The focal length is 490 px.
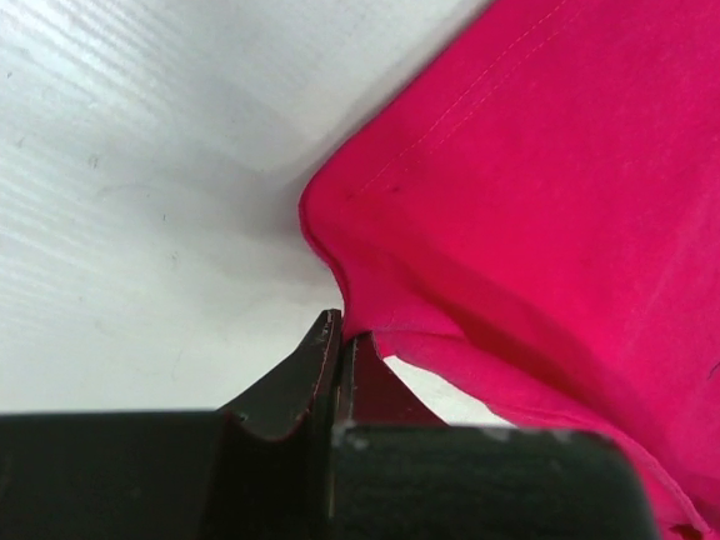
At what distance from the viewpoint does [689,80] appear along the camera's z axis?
16.4 centimetres

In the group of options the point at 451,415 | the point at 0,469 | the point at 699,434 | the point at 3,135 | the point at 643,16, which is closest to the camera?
the point at 0,469

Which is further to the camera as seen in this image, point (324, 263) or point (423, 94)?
point (324, 263)

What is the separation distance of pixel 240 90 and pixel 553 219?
0.403ft

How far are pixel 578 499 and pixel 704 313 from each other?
0.918 feet

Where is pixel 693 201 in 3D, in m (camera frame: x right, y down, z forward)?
(0.137, -0.028, 0.199)

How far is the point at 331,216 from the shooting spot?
16.2cm

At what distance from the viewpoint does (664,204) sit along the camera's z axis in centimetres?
19.6

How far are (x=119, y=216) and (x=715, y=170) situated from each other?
0.219m

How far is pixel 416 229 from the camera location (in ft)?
0.569

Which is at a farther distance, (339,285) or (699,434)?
(699,434)

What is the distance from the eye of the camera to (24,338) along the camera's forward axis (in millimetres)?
167

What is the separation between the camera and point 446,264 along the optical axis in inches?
7.34

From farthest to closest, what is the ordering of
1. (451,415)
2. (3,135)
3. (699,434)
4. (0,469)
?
(699,434) → (451,415) → (3,135) → (0,469)

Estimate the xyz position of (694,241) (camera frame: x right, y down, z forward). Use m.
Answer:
(0.148, -0.012, 0.215)

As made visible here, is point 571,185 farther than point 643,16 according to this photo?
Yes

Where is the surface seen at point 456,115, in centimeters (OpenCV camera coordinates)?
(3.0, -4.7, 15.1)

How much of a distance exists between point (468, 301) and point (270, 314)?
0.079 metres

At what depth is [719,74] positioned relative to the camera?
165 mm

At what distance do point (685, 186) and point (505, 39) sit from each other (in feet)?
0.355

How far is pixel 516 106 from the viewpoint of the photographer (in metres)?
0.154

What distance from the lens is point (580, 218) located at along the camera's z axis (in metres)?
0.190

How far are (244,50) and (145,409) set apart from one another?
0.495 ft
